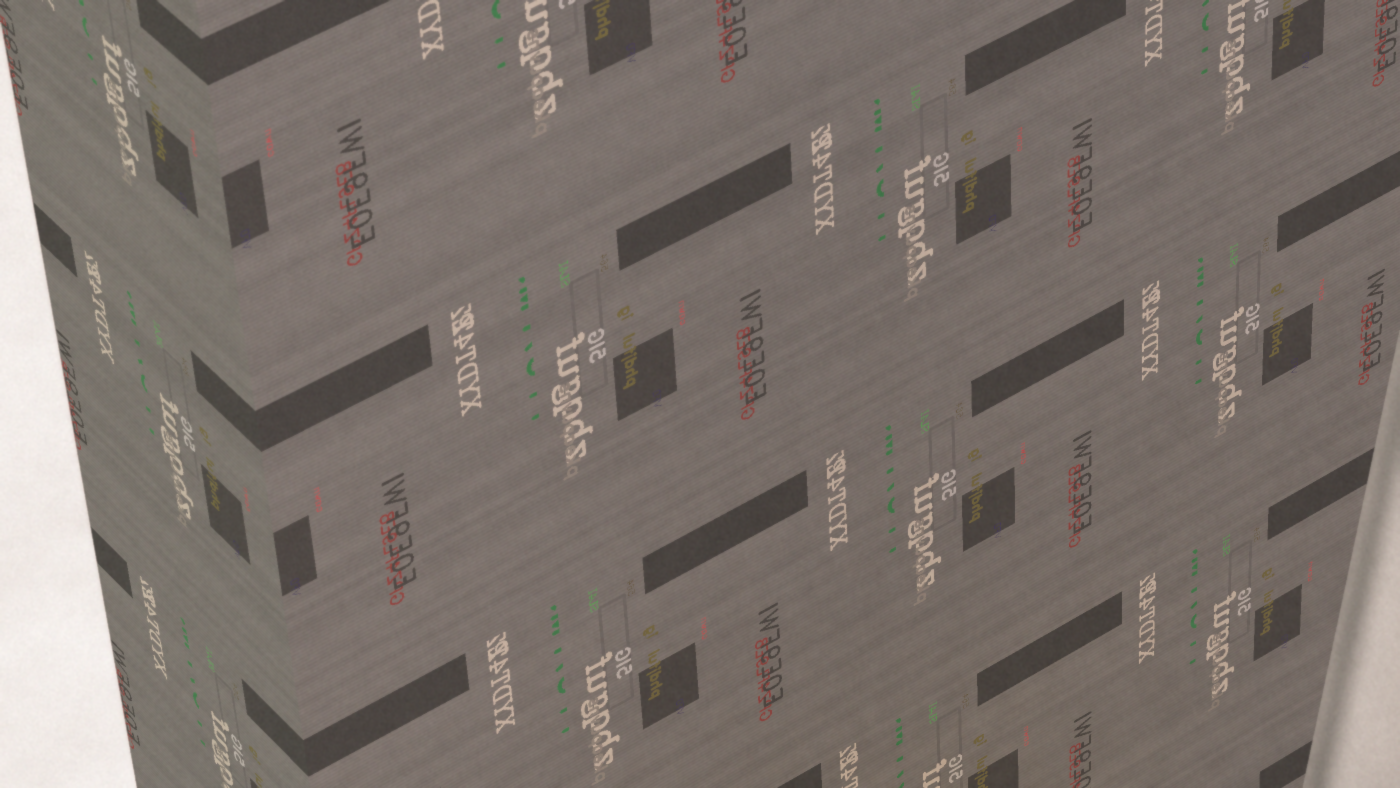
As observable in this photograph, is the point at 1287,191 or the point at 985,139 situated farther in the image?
the point at 1287,191

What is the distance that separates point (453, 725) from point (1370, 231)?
0.172m

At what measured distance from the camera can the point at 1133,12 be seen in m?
0.704

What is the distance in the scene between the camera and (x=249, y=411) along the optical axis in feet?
2.096

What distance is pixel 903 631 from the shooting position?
747 mm

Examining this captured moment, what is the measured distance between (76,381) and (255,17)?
0.339ft

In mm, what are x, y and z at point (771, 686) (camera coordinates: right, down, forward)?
(11, 43, 734)

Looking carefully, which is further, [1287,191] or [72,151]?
[1287,191]

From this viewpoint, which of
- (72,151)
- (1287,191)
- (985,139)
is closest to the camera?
(72,151)

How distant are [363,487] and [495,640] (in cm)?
4.3

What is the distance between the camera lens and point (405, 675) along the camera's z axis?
68.2cm

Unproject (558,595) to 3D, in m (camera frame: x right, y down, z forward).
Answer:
(-0.020, 0.028, 0.693)

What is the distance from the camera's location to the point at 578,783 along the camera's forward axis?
2.356ft

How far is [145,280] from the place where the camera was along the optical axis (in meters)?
0.650

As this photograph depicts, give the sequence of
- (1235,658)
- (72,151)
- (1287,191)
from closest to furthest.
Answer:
(72,151) < (1287,191) < (1235,658)

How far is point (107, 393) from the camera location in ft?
2.234

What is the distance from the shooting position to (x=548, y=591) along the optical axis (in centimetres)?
69.2

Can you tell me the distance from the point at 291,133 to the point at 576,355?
0.069 m

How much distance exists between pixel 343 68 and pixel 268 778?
0.409 feet

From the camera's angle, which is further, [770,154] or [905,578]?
[905,578]

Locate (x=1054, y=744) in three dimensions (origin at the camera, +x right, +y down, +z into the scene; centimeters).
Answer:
(5.6, 5.6, 78.8)

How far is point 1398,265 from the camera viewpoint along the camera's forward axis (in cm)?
77.7
